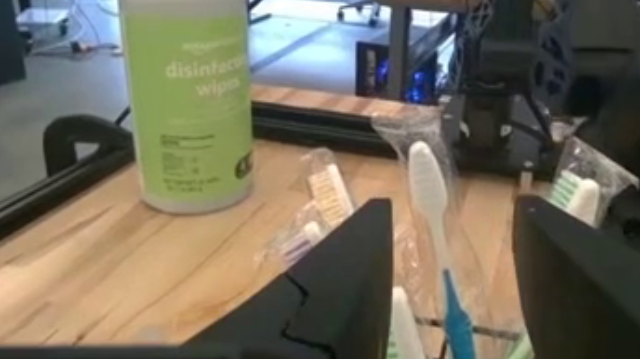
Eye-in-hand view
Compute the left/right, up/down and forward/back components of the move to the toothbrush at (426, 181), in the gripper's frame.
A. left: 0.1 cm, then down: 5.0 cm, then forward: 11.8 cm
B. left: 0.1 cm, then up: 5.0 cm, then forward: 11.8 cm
A
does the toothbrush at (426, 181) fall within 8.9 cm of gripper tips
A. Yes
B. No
B
